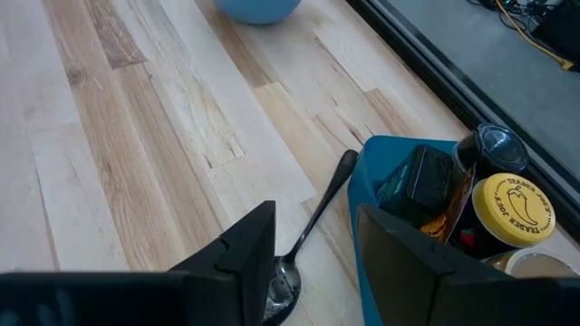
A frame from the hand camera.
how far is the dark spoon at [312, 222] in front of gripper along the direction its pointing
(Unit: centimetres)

14.4 cm

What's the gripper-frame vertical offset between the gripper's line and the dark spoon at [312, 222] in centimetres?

down by 9.2 cm

